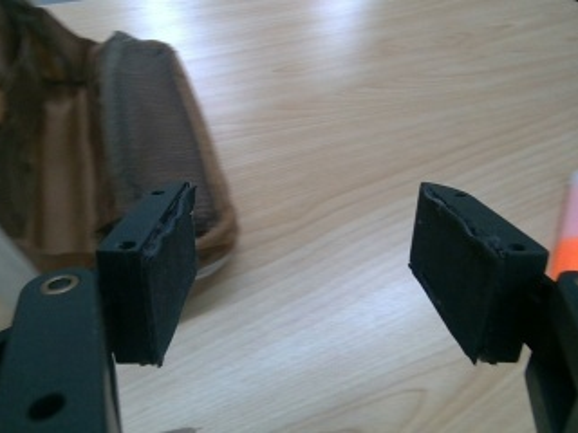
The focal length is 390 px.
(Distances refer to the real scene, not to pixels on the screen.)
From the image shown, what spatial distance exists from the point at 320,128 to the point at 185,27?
21.0 cm

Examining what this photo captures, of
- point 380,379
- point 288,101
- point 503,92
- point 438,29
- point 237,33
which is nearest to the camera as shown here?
point 380,379

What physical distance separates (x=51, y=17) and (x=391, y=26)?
350 mm

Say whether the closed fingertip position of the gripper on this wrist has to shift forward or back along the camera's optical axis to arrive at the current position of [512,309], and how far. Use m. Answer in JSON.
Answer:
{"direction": "back", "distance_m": 0.034}

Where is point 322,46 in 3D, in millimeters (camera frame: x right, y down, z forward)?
(35, -179, 411)

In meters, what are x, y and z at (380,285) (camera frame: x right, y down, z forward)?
(0.054, 0.041, 0.232)

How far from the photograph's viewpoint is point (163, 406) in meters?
0.180

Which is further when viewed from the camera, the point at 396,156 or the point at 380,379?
the point at 396,156

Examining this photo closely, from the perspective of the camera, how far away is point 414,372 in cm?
20.2

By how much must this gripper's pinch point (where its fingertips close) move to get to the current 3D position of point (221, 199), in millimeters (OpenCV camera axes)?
(-38, -5, 100)

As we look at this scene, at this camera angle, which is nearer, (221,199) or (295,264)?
(221,199)

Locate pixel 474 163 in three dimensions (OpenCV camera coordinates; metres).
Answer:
(0.145, -0.042, 0.311)

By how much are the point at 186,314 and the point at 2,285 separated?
0.087 metres

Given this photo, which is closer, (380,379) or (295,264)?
(380,379)

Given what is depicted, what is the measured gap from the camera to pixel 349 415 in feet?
0.610

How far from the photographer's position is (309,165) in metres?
0.293

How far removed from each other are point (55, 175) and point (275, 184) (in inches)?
5.86

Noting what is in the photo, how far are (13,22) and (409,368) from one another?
319 mm

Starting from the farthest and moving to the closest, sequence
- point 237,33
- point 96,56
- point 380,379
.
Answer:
1. point 237,33
2. point 96,56
3. point 380,379

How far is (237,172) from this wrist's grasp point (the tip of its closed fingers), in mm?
181

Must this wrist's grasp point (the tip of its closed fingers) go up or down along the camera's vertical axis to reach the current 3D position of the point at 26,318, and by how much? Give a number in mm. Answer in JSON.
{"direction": "down", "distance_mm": 21}

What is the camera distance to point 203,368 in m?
0.193

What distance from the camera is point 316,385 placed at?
0.635ft

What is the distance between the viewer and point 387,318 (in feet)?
0.720

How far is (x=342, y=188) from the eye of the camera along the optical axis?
0.280 meters

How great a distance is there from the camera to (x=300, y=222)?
0.257 meters

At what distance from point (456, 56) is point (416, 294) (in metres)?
0.308
